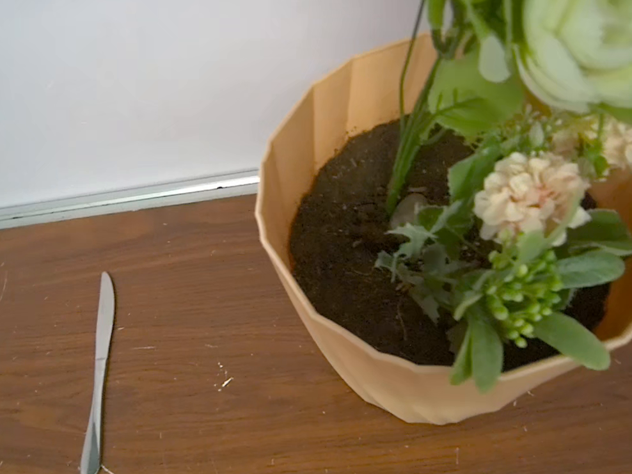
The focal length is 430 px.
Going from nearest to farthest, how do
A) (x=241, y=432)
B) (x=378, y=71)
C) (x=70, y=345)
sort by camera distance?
(x=378, y=71), (x=241, y=432), (x=70, y=345)

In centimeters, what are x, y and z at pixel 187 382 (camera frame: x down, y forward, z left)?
(12.6, 37.8, 11.9)

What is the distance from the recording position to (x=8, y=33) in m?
0.370

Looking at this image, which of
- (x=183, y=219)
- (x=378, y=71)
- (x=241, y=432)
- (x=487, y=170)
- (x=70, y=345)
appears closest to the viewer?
(x=487, y=170)

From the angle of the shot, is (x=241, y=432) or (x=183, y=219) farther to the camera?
(x=183, y=219)

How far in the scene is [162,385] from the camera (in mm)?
377

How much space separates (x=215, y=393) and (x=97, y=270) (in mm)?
201

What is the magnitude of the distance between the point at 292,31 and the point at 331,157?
0.146m

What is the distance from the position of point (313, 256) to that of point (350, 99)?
103 millimetres

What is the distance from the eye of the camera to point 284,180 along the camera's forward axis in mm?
272

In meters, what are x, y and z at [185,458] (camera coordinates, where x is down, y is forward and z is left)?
(0.174, 0.337, 0.110)

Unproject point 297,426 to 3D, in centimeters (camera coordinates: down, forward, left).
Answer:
(15.0, 35.2, 1.6)

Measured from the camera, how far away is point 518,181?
6.89 inches

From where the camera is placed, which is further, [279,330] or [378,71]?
[279,330]

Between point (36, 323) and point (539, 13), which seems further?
point (36, 323)

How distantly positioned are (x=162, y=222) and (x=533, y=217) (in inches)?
16.32

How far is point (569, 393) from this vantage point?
35.5 centimetres

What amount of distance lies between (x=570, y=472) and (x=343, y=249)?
0.230m

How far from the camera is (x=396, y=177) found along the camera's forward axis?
11.62 inches

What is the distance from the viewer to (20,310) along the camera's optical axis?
0.431 metres

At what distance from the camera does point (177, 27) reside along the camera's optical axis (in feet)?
1.258

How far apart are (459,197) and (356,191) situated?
10.8 cm

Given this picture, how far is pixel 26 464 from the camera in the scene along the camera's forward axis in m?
0.335
